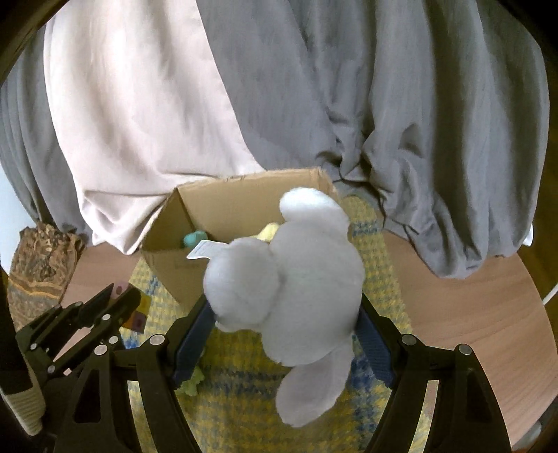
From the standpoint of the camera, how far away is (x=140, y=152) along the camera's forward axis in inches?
13.87

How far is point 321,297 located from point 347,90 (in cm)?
36.7

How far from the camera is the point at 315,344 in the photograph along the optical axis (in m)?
0.094

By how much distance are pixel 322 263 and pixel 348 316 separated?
0.030 m

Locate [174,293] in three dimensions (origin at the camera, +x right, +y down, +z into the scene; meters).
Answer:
(-0.146, 0.073, 0.260)

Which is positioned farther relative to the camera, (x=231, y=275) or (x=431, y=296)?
(x=431, y=296)

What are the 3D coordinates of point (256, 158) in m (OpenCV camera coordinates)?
(-0.056, -0.177, 0.448)

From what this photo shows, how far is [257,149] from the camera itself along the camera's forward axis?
0.424 m

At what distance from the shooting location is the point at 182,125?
1.049 feet

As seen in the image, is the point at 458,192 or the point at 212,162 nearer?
the point at 458,192

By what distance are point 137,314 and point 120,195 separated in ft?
1.201

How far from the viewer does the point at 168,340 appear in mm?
68

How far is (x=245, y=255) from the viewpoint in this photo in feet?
0.306

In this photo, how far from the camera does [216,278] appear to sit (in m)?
0.092

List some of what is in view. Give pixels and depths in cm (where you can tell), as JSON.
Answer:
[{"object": "round wooden table", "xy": [463, 307]}, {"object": "white plush toy", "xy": [296, 279], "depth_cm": 9.5}, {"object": "box", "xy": [167, 265], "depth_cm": 21.6}]

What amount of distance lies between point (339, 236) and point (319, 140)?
28.5 centimetres

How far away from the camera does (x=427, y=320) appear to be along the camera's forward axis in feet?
0.865

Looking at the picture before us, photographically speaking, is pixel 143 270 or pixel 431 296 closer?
pixel 431 296
